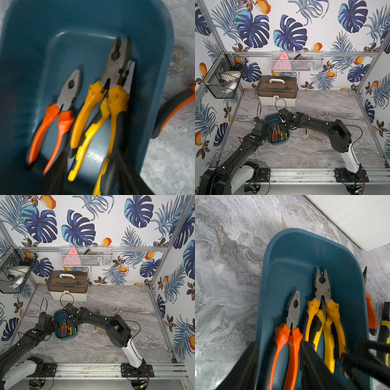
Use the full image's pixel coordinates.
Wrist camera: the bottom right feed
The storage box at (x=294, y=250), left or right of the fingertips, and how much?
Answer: It's 2.5 cm to the right.
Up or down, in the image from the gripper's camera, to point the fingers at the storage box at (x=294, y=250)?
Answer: The gripper should go up.
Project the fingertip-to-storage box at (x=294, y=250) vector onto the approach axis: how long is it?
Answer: Roughly 12.9 cm.
